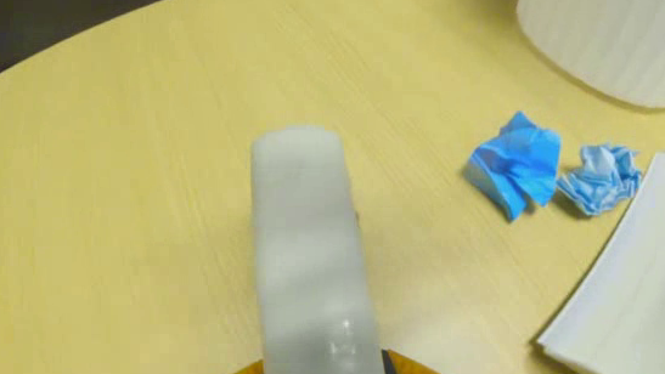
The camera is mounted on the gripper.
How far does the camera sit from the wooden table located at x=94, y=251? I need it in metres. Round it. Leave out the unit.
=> 0.21
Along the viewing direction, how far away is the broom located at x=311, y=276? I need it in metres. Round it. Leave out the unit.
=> 0.11
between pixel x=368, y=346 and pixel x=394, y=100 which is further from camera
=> pixel x=394, y=100
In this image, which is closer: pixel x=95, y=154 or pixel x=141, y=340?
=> pixel x=141, y=340
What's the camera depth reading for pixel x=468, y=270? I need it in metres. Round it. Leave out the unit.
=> 0.20
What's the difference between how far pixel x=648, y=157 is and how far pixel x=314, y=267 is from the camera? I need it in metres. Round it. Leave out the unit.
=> 0.13
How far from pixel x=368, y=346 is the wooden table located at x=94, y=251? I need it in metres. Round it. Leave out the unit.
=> 0.19
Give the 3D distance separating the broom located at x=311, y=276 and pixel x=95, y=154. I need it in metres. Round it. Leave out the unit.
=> 0.23
